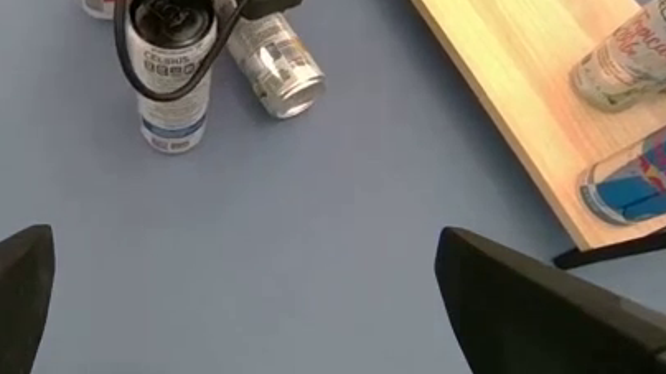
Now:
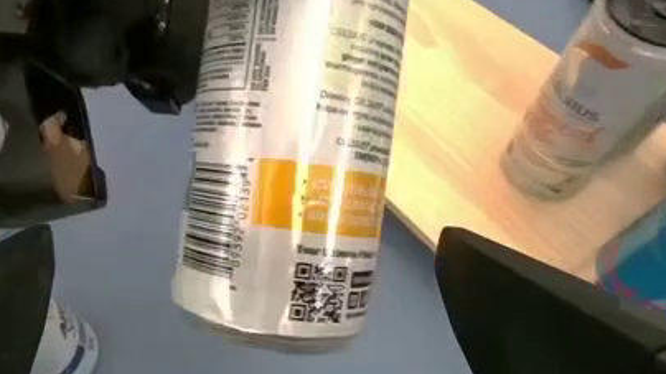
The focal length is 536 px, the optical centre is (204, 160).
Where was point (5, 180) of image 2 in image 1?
moved
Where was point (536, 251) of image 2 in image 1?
[578, 144]
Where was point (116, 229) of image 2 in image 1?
hidden
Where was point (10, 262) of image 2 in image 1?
on the gripper
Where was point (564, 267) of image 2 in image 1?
[596, 161]
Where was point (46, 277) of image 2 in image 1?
on the gripper
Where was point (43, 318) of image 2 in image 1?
on the gripper
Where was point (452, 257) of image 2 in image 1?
on the gripper
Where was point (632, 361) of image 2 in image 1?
on the gripper
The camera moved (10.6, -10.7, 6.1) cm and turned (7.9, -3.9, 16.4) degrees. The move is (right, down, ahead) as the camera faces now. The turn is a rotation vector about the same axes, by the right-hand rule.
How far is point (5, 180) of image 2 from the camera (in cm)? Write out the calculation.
In image 1: it moved, so can't triangulate
Depth: about 14.8 cm
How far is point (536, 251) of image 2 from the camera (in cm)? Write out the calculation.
In image 1: (578, 144)
Lens distortion: small
Corrected for the turn = (578, 144) rotated by (-7.9, 3.9, -16.4) degrees = (621, 103)
Shift in y = 103 - 251 = -148 px
Pixels from centre = 103 - 160 = -57 px
Depth = (focal length * move down - pixels from centre * move ahead) / shift = (536 * (-10.7) - (-57) * 6.1) / (-148) = (-5735.2 - (-347.7)) / (-148) = -5387.5 / (-148) = 36.4 cm
